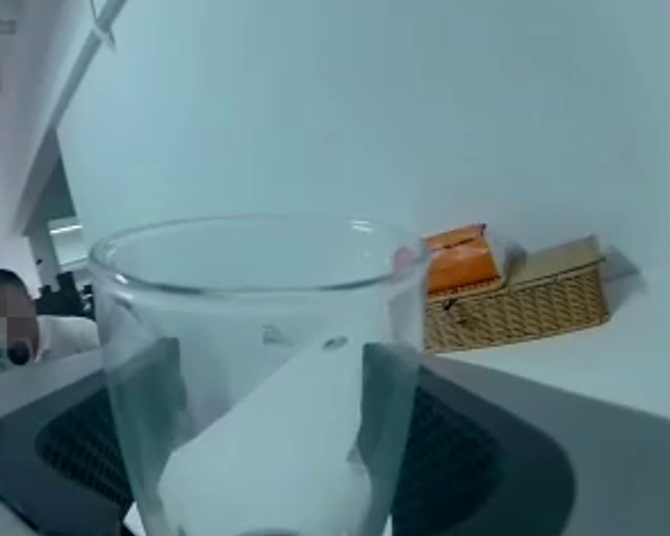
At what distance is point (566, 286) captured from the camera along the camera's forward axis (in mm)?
449

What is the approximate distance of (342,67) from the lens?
1.947 ft

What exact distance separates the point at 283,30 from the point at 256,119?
219 millimetres

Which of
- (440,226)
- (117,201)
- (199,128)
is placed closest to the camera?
(440,226)

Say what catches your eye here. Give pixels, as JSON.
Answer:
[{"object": "cup", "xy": [258, 448]}]

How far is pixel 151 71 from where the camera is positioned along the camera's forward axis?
870mm

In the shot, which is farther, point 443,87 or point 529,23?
point 443,87

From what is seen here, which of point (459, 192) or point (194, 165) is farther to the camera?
point (194, 165)

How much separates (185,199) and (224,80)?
0.403 metres

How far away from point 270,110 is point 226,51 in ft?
0.700

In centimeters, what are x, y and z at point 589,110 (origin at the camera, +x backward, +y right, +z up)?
(-43.2, 39.1, 20.6)

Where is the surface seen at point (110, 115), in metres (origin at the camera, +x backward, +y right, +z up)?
(-1.078, -0.886, 0.568)

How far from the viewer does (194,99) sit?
0.818m

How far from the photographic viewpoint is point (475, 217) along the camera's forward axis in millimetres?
593

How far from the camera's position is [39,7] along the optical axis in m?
1.119

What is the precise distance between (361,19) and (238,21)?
0.336 metres

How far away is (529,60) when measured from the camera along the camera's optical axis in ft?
1.455

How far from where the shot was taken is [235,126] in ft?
2.557
